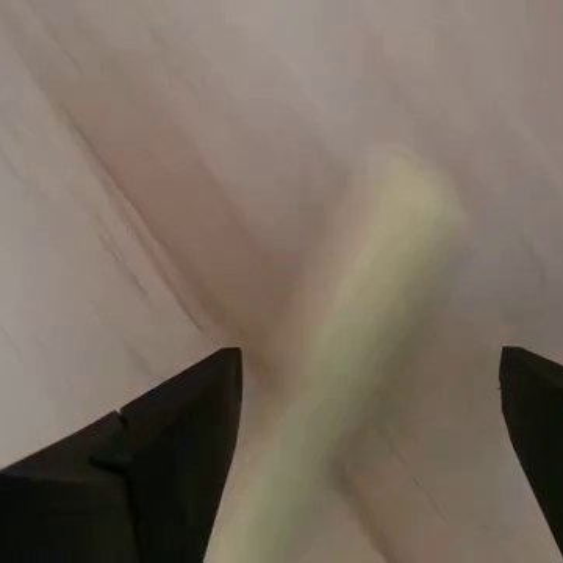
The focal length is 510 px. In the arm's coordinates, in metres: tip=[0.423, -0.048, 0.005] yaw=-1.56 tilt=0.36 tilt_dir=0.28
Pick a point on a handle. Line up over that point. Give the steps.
Handle: at (352, 344)
Going straight down, the gripper lands at: (375, 366)
Error right in the image ≈ -0.005 m
Error up in the image ≈ 0.005 m
Image right, in the arm's axes = (cos(yaw), sin(yaw)) = (cos(-1.56), sin(-1.56)) = (0.011, -1.000)
Image up, in the arm's axes = (-sin(yaw), cos(yaw)) = (1.000, 0.011)
Move = error right × image right + error up × image up = -0.005 × (0.011, -1.000) + 0.005 × (1.000, 0.011) = (0.005, 0.005) m
New position = tip + move = (0.423, -0.048) + (0.005, 0.005) = (0.428, -0.043) m
Length of the move = √(0.005² + 0.005²) = 0.007 m
Lined up before the move (within 0.02 m)? 0.007 < 0.02, so yes
